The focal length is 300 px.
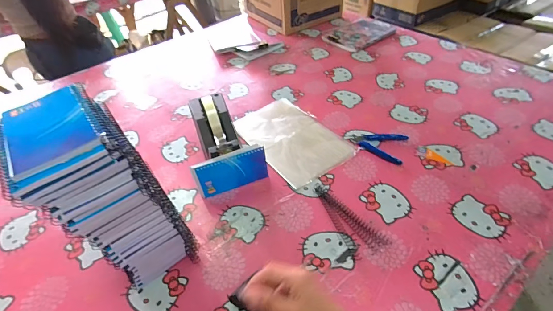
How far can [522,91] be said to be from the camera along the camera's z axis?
73.1 centimetres

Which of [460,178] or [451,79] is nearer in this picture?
[460,178]

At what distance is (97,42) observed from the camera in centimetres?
141.9

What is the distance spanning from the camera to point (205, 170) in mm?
536

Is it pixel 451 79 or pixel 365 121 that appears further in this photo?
pixel 451 79

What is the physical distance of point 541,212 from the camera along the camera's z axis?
1.642 ft

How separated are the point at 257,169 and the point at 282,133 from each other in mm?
143

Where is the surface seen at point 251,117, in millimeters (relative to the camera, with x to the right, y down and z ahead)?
(-63, -96, 742)

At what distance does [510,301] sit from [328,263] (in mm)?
251

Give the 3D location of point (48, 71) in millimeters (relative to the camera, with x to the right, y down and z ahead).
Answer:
(-1066, -394, 1386)

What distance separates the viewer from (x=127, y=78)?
960 mm

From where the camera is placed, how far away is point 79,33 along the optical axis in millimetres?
1356

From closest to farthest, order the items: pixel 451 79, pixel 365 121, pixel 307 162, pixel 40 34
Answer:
1. pixel 307 162
2. pixel 365 121
3. pixel 451 79
4. pixel 40 34

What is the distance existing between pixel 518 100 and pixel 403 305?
24.17 inches

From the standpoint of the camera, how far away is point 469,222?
49.5cm

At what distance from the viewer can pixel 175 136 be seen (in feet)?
2.332

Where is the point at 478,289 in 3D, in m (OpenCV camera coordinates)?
(0.289, 0.191, 0.422)

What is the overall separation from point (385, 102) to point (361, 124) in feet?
0.364

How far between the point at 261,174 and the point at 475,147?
44.1cm

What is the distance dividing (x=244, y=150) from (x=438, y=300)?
380mm

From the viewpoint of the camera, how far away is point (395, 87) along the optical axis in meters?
0.791

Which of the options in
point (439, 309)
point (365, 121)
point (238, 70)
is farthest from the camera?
point (238, 70)

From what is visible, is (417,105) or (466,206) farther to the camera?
(417,105)
